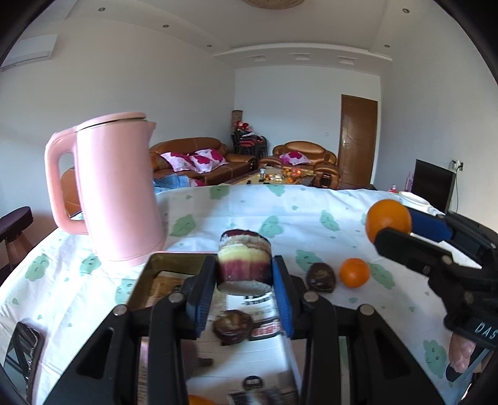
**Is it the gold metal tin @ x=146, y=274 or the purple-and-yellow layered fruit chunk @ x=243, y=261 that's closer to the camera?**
the purple-and-yellow layered fruit chunk

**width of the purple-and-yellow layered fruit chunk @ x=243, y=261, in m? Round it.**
0.03 metres

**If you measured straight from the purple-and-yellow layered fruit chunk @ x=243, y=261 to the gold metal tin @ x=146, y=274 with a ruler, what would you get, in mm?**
153 millimetres

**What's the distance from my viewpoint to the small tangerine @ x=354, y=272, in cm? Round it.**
22 centimetres

